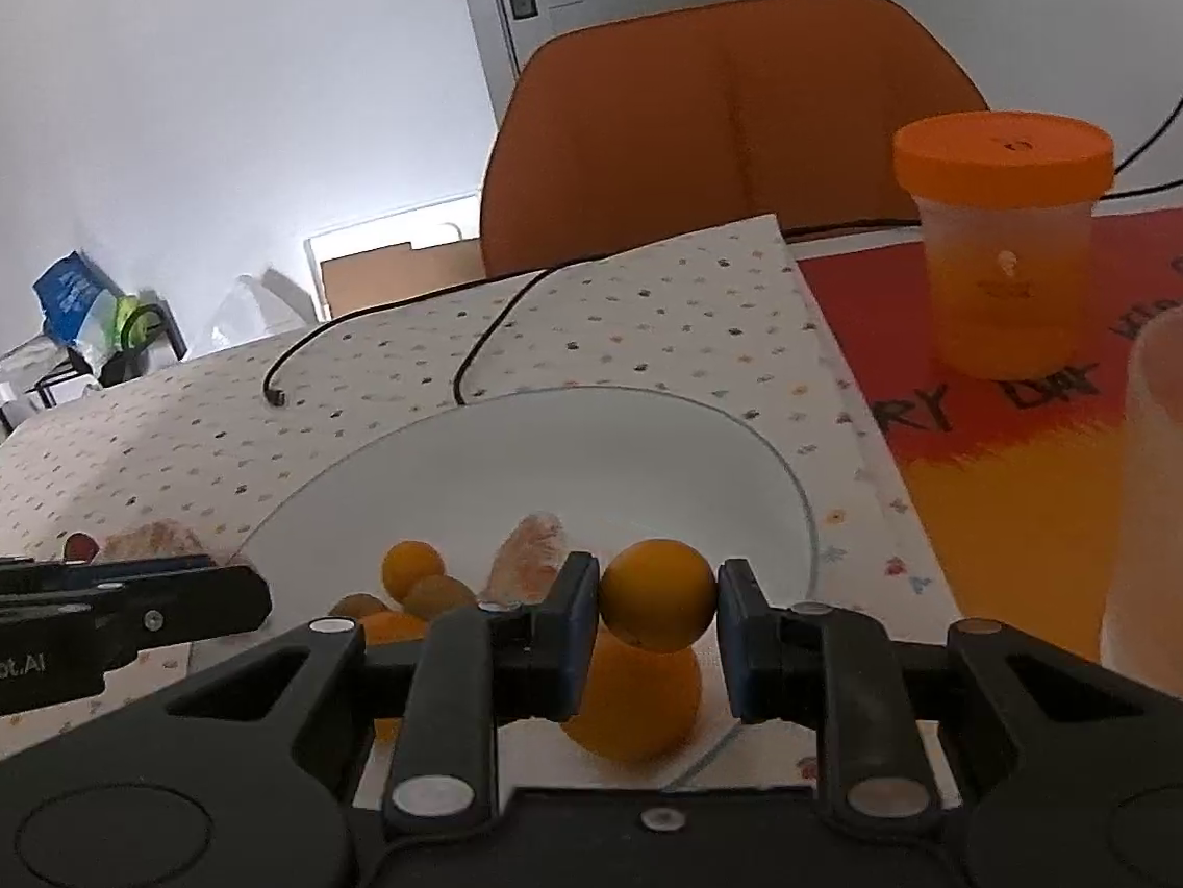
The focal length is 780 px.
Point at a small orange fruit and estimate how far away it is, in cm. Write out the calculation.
Position in the image: (655, 585)
Edge pixels: (657, 539), (657, 651)
Apparent span = 651 − 539 = 112 px
True span ≈ 1.9 cm
Depth = focal length × true span ÷ apparent span = 780 × 1.9 ÷ 112 = 13.2 cm
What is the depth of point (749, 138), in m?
0.705
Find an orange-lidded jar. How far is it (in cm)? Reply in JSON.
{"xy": [1003, 190], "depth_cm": 28.1}
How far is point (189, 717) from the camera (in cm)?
6.1
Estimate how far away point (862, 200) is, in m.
0.684
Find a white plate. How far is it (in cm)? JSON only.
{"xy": [627, 468], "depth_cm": 29.1}
